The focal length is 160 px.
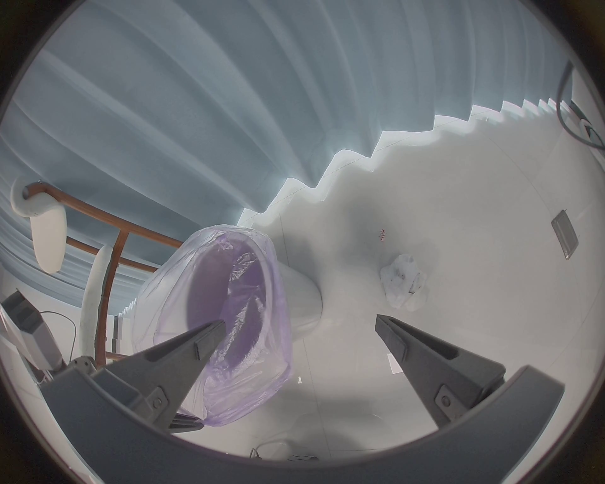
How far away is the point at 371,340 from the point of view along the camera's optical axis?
314 millimetres

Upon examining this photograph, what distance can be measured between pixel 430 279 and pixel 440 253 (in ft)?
0.220

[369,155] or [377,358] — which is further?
[369,155]

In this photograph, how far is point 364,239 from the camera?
1.357 feet

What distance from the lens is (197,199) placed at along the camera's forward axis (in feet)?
1.619

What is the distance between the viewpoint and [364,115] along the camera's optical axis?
33.7 cm

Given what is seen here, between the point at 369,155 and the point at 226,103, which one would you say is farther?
the point at 369,155

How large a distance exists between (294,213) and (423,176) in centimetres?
42.5

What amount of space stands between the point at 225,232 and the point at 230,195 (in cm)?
30.8

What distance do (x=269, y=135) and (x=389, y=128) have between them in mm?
389

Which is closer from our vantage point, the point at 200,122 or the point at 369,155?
the point at 200,122

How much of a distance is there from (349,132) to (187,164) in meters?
0.506

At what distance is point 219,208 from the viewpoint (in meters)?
0.569

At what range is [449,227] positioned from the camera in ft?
1.036

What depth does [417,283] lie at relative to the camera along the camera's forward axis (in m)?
0.243

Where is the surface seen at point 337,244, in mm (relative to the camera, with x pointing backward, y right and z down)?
(-445, 98, 3)

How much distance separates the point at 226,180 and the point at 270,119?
20.7 cm

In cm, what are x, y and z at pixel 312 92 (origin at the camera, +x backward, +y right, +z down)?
(-33.1, 2.7, -38.8)

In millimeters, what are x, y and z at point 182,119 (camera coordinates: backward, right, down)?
(-264, -270, -280)

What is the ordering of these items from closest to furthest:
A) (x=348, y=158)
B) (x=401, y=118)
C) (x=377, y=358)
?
(x=377, y=358) < (x=401, y=118) < (x=348, y=158)

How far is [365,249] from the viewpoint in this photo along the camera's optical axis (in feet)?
1.320

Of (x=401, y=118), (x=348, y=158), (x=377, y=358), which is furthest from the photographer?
(x=348, y=158)

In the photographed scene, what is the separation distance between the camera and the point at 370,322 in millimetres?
333
